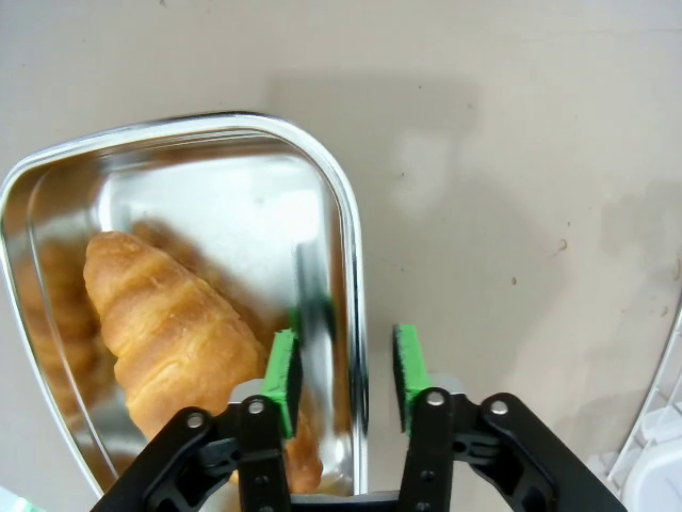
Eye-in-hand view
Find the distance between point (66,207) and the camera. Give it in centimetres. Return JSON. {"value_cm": 14.0}
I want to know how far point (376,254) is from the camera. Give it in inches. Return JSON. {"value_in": 5.9}
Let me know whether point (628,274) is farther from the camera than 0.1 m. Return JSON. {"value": true}
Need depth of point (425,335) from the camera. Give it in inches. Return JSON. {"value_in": 6.3}
